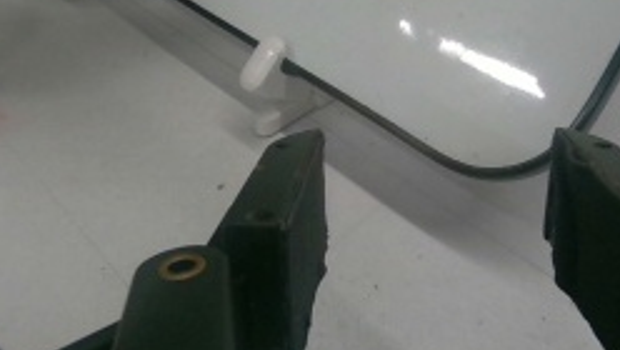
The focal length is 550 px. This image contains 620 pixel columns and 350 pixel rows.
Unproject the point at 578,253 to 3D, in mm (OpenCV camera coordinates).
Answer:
(45, 13, 86)

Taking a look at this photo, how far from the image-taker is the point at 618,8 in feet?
0.464

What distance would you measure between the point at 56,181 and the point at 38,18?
0.129 metres

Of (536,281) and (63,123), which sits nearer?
(536,281)

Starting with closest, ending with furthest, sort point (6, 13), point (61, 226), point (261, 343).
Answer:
point (261, 343)
point (61, 226)
point (6, 13)

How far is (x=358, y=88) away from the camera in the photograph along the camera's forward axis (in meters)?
0.186

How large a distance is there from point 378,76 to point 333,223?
0.054 m

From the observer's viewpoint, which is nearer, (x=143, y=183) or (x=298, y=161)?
(x=298, y=161)

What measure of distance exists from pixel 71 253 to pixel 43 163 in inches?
1.99

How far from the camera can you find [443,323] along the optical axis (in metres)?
0.163

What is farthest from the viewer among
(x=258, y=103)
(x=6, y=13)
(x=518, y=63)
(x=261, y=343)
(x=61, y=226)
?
(x=6, y=13)

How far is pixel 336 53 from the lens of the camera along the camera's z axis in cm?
19.4

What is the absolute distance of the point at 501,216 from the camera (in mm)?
185

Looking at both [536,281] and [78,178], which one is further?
[78,178]

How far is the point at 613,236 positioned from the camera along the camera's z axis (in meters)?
0.074

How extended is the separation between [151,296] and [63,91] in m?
0.219

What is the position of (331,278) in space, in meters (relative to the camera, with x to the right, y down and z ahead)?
(0.008, 0.033, 0.178)

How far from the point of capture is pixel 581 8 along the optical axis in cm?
14.7

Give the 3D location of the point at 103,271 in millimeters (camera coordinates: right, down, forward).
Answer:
(-66, 31, 192)

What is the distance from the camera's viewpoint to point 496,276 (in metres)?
0.170

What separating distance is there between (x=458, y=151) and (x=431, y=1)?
0.173 feet

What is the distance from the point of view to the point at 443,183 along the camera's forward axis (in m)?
0.198

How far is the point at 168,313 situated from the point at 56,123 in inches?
8.09
